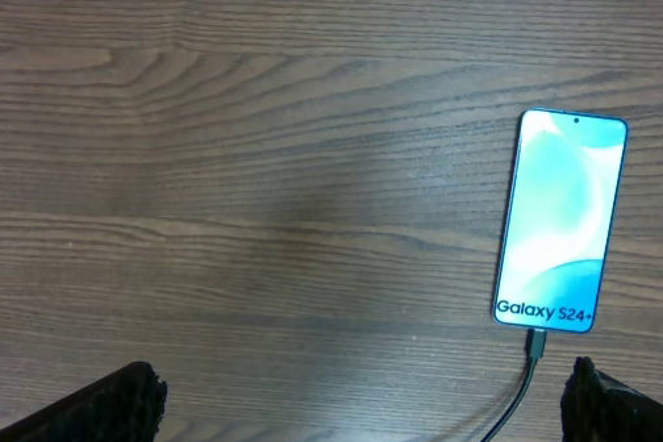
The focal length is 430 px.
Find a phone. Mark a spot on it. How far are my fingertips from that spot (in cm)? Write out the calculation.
Where the fingertips would meet: at (363, 387), depth ~ 9.5 cm
Phone: at (572, 144), depth ~ 30.2 cm
Ahead = object depth - fingertip depth = 30.2 - 9.5 = 20.7 cm
Right of the fingertips ~ 14.6 cm
Down from the fingertips ~ -9.9 cm
Distance = sqrt(ahead**2 + right**2 + down**2) = sqrt(20.7**2 + 14.6**2 + (-9.9)**2) = 27.2 cm
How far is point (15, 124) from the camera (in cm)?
31.8
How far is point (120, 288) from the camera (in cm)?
33.0
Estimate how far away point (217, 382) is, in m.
0.337
